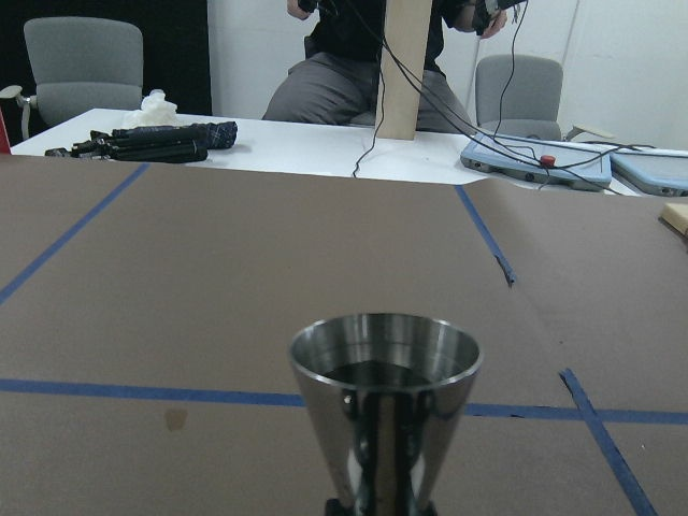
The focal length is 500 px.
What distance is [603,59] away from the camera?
2394 millimetres

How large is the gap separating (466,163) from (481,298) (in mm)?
706

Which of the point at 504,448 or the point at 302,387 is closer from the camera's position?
the point at 302,387

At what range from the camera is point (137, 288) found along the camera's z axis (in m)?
0.392

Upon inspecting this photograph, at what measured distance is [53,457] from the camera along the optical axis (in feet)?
0.827

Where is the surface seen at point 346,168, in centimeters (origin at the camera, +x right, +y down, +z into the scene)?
(0.4, -18.8, 101.5)

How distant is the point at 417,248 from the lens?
1.594 ft

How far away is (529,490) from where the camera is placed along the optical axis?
0.836 feet

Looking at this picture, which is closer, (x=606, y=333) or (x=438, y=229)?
(x=606, y=333)

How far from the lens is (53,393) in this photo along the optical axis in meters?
0.289

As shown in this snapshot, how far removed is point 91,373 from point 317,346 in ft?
0.743

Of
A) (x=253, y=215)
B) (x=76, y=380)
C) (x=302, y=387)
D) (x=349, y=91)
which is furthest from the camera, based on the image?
(x=349, y=91)

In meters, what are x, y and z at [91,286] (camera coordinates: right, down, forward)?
(-0.197, 0.020, 0.390)

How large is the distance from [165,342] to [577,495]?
0.262 metres

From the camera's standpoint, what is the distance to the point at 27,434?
0.862ft

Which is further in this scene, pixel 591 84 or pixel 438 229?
pixel 591 84

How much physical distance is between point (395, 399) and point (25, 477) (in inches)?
8.67

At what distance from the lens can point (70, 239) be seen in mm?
454

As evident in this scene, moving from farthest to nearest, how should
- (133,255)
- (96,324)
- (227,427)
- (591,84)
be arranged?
1. (591,84)
2. (133,255)
3. (96,324)
4. (227,427)

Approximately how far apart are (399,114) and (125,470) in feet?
3.548

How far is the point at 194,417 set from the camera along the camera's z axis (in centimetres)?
28.1

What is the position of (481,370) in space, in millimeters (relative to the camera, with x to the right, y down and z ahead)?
(91, 73, 335)

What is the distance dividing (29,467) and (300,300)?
20.3 cm
